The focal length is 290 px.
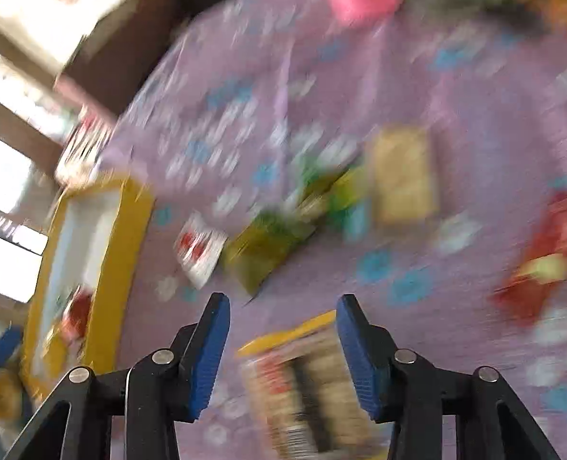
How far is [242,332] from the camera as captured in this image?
20.1 cm

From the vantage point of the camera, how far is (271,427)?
151 millimetres

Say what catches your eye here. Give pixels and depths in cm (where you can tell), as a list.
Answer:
- box (119, 259): 27.3 cm
- small red packet (549, 255)
- biscuit pack (315, 393): 14.5 cm

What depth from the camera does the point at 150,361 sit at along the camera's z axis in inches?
2.71

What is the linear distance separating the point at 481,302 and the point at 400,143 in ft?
0.391

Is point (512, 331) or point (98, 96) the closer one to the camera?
point (512, 331)

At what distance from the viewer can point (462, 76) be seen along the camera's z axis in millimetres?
187

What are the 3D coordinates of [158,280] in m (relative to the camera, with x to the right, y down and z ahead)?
(-0.120, 0.049, 0.263)

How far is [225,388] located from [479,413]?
17.9cm

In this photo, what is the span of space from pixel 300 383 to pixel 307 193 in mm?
115

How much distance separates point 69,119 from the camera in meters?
2.478

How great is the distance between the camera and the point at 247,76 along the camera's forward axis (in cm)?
31.4

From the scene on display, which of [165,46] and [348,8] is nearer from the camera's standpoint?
[348,8]

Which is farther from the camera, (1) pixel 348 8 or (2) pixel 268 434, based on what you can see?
(1) pixel 348 8

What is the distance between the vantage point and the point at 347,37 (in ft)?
0.899

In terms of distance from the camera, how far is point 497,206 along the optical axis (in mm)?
147

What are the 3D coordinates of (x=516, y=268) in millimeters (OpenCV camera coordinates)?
(134, 23, 130)

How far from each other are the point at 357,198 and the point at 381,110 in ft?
0.283
